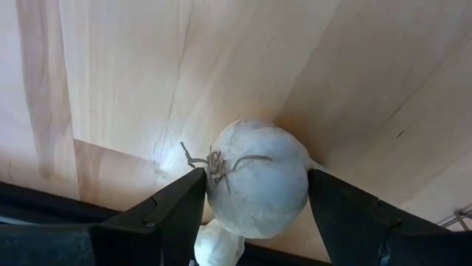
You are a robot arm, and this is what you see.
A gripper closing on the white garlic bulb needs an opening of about 4.2 centimeters.
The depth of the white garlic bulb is 9.1 centimeters.
